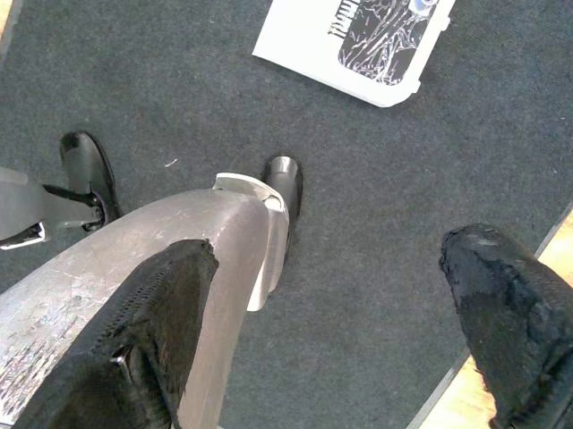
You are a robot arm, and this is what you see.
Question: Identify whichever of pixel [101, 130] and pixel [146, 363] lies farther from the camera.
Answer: pixel [101, 130]

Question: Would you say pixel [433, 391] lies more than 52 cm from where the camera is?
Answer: yes

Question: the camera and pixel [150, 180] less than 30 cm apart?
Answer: no

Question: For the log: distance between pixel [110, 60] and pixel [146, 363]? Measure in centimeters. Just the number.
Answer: 69.9

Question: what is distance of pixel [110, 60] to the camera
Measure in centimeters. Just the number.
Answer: 63.1

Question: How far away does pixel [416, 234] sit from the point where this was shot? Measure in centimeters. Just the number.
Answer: 65.4

